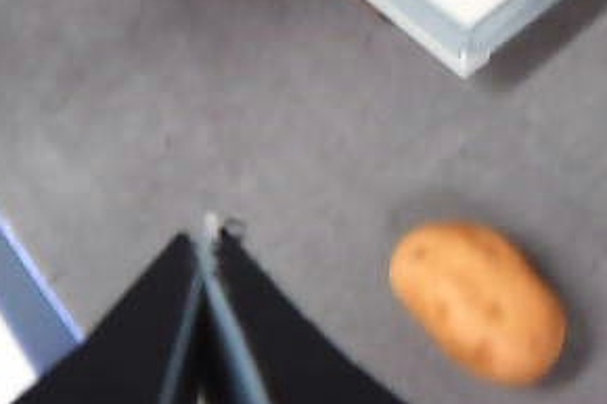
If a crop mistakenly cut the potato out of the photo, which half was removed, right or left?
right

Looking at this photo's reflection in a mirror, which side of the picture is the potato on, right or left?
left

